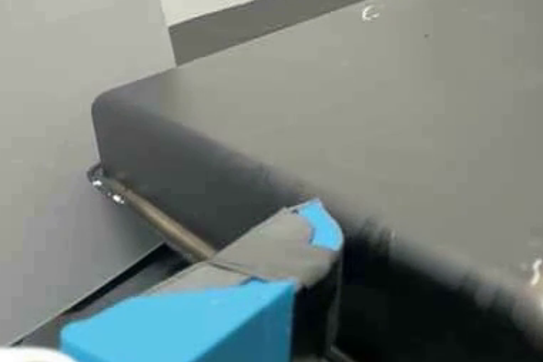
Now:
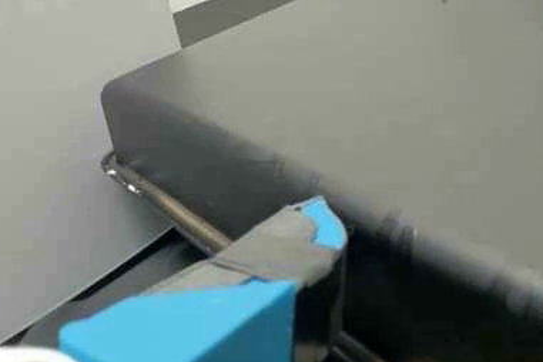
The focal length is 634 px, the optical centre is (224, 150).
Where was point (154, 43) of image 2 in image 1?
[146, 58]
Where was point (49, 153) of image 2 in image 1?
[39, 161]
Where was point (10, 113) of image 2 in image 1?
[4, 121]
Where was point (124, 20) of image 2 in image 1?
[118, 35]
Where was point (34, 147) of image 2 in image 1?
[26, 155]
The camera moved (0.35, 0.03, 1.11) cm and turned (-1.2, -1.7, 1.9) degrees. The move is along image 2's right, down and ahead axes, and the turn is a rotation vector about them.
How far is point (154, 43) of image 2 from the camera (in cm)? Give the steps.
Match in image 1: (146, 58)
Lens distortion: small
Without the rotation = (146, 58) rotated by (1.2, 1.7, -1.9) degrees = (162, 47)
Shift in x = 162 - 154 = 8 px, too small to triangulate
Depth ≈ 36.5 cm
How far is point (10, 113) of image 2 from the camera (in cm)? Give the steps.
Match in image 1: (4, 121)
Lens distortion: small
Without the rotation = (4, 121) rotated by (1.2, 1.7, -1.9) degrees = (24, 115)
Shift in x = 24 - 10 = 14 px
Pixels from centre = 24 - 224 = -200 px
Depth = (focal length * move right - pixels from centre * move ahead) / shift = (634 * 0.35 - (-200) * 1.11) / 14 = (221.9 - (-222)) / 14 = 443.9 / 14 = 31.7 cm
